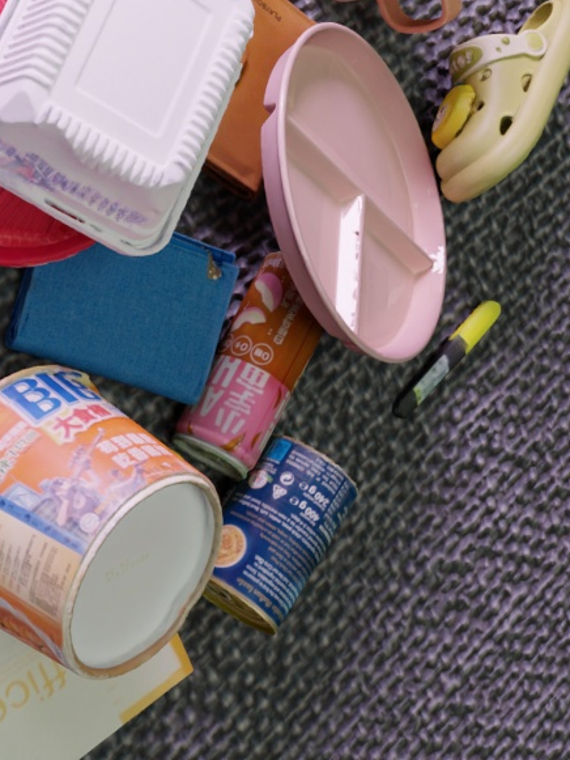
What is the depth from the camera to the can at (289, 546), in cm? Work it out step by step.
Edge pixels: (318, 451), (226, 612)
Real size across the view ≈ 12.2 cm
Size in pixels = √((318 − 226)² + (612 − 451)²) = 185 px
Focal length ≈ 1200 px
Depth = focal length × real size ÷ size in pixels = 1200 × 12.2 ÷ 185 = 79.1 cm
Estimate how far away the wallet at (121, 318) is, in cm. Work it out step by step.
Edge pixels: (25, 271), (221, 333)
Real size across the view ≈ 12.8 cm
Size in pixels = √((221 − 25)² + (333 − 271)²) = 206 px
Depth = focal length × real size ÷ size in pixels = 1200 × 12.8 ÷ 206 = 74.6 cm
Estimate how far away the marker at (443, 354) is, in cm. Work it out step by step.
Edge pixels: (498, 302), (394, 415)
Real size across the view ≈ 11.6 cm
Size in pixels = √((498 − 394)² + (415 − 302)²) = 154 px
Depth = focal length × real size ÷ size in pixels = 1200 × 11.6 ÷ 154 = 90.4 cm
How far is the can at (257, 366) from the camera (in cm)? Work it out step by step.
Edge pixels: (290, 275), (192, 461)
Real size across the view ≈ 13.9 cm
Size in pixels = √((290 − 192)² + (461 − 275)²) = 210 px
Depth = focal length × real size ÷ size in pixels = 1200 × 13.9 ÷ 210 = 79.4 cm
